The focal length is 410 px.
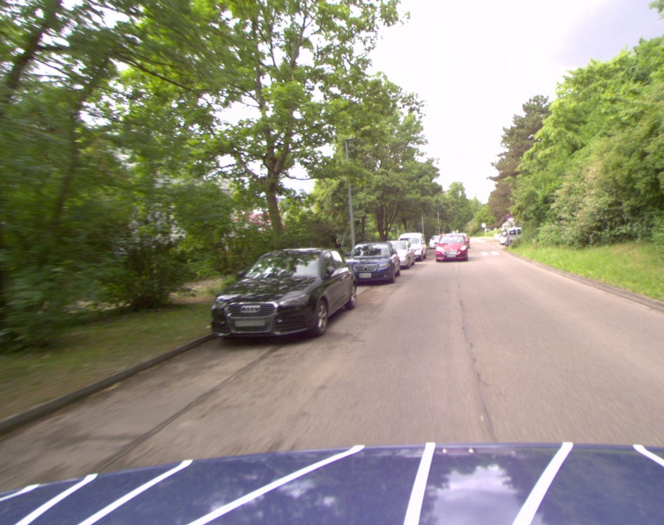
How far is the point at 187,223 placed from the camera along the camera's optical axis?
10045 mm

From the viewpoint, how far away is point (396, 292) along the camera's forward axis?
12193 millimetres

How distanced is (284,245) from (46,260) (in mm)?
6262

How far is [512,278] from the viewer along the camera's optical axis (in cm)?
1367

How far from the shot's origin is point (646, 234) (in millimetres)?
11243

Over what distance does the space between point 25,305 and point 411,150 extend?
98.0 ft

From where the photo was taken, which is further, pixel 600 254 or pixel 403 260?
pixel 403 260

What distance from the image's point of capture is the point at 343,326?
823cm

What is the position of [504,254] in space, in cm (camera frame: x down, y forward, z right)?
(-49, 2709, 1242)

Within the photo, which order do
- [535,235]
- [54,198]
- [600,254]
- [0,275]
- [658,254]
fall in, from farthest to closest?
[535,235] > [600,254] > [658,254] > [54,198] > [0,275]

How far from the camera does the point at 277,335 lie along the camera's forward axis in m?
6.32

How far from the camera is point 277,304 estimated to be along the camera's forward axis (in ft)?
21.0

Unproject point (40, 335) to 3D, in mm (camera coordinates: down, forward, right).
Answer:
(931, 6501, -3631)

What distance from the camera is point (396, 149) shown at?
3144cm

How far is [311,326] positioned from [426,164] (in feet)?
89.5

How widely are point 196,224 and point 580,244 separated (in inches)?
564

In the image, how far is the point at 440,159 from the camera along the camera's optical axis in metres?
34.6

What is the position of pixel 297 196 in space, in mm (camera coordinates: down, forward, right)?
(-3093, 19851, -1337)

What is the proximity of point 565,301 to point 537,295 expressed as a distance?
1.01 meters

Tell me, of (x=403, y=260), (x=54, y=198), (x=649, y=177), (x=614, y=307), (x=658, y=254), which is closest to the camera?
(x=54, y=198)

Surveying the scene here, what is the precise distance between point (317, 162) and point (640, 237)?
12884 millimetres

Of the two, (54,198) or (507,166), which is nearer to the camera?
(54,198)

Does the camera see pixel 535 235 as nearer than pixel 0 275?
No
